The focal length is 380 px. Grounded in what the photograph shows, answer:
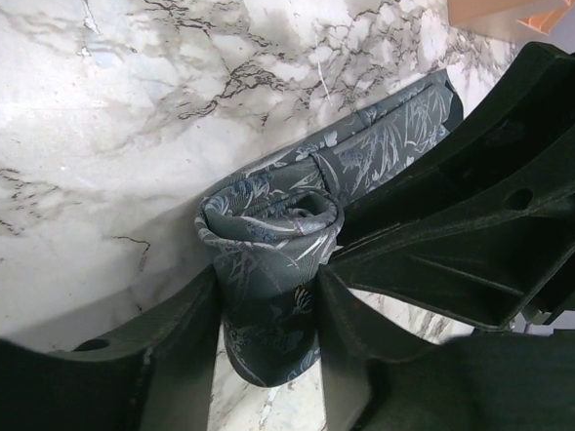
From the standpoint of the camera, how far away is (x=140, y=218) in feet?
0.458

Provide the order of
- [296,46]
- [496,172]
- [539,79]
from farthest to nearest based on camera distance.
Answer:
[296,46], [496,172], [539,79]

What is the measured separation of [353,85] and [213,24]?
112 millimetres

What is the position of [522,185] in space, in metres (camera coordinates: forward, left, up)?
(0.132, -0.082, 0.010)

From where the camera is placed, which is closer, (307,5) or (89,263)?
(89,263)

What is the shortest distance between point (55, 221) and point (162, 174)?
41 mm

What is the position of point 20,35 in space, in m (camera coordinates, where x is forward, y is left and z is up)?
(0.111, 0.078, 0.052)

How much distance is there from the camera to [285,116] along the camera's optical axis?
19.9cm

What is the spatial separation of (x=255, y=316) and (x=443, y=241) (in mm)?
81

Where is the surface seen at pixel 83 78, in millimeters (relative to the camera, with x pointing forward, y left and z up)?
(124, 66, 45)

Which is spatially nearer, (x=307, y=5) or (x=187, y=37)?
(x=187, y=37)

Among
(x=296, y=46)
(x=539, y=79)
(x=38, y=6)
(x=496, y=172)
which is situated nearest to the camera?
(x=38, y=6)

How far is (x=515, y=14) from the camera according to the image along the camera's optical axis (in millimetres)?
374

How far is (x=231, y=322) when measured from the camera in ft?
0.432

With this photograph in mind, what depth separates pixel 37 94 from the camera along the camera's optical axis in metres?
0.114

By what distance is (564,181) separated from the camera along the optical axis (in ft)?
0.396

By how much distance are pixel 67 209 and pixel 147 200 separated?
2.8cm

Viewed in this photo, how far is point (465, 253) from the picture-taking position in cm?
15.5

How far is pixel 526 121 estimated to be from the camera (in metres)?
0.154

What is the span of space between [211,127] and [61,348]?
0.099 m

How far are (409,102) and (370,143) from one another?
0.072 m

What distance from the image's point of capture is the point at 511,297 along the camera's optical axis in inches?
6.17

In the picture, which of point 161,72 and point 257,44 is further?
point 257,44
